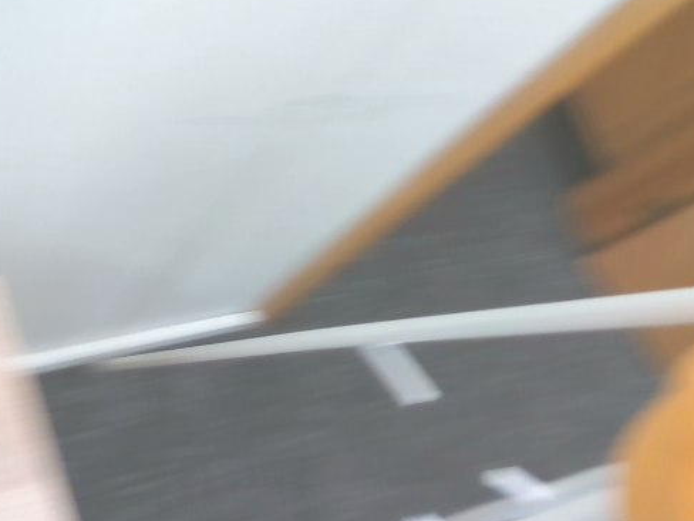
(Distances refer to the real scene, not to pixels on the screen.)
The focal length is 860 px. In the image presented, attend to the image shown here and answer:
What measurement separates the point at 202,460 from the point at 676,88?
1.22 meters

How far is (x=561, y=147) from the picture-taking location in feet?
6.88

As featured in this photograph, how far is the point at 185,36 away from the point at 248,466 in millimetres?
976

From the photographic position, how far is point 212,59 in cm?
76.3

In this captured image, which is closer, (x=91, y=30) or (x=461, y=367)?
(x=91, y=30)

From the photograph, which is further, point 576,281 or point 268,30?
point 576,281

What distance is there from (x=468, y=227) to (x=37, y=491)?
1.41 metres

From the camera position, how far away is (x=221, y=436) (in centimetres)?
151.9

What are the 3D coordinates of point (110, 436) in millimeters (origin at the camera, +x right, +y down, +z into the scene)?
(-388, 288, 1426)

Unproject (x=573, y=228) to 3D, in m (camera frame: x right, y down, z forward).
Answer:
(0.548, -0.078, 2.089)

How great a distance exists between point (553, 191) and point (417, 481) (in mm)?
833

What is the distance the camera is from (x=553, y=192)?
2127 millimetres

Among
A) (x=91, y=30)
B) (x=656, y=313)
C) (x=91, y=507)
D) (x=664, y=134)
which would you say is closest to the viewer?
(x=656, y=313)

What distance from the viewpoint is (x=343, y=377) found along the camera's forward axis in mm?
1680

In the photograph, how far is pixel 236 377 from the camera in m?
1.57

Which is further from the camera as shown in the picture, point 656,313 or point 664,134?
point 664,134

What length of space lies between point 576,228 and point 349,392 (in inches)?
29.91

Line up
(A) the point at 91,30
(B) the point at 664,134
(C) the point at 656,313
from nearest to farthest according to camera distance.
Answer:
(C) the point at 656,313 → (A) the point at 91,30 → (B) the point at 664,134

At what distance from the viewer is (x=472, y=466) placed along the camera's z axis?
69.52 inches

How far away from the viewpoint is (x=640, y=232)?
192.3cm

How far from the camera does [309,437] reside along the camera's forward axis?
5.252ft

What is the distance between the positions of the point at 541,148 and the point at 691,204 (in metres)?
0.44

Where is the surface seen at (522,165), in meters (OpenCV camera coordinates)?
(0.435, -0.235, 2.136)
